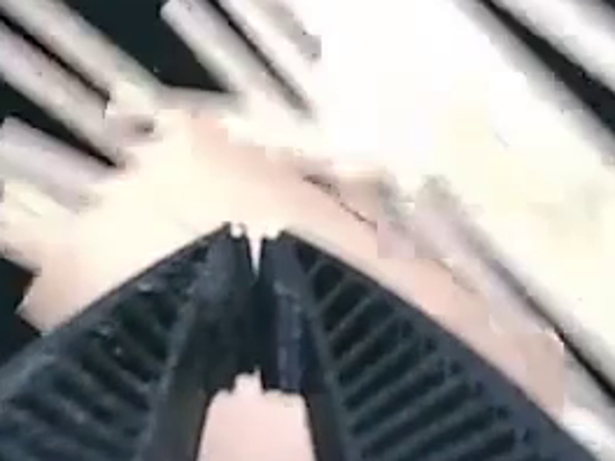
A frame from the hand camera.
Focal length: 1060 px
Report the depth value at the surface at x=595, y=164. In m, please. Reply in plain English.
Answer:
From the viewpoint of this photo, the surface at x=595, y=164 is 0.262 metres away.
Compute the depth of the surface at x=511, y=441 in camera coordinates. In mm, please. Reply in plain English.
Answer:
In camera coordinates, the surface at x=511, y=441 has a depth of 97 millimetres.
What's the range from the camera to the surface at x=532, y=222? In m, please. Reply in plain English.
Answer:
Looking through the camera, the surface at x=532, y=222 is about 0.261 metres away.
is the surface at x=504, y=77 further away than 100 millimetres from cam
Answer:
Yes
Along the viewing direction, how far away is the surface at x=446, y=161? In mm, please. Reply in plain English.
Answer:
The camera sees the surface at x=446, y=161 at a depth of 258 millimetres.
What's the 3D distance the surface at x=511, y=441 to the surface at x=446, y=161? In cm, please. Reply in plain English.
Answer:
The distance separating the surface at x=511, y=441 and the surface at x=446, y=161 is roughly 16.5 centimetres.
